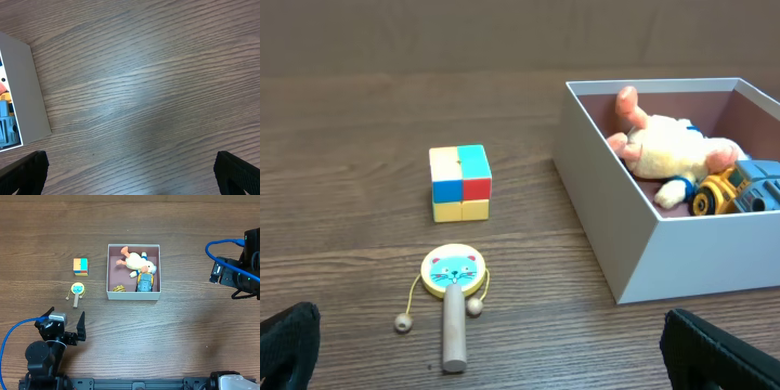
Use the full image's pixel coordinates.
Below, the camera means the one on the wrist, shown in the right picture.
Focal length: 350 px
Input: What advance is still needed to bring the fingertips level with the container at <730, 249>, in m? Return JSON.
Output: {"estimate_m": 0.122}
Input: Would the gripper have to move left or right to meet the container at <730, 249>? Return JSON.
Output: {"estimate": "right"}
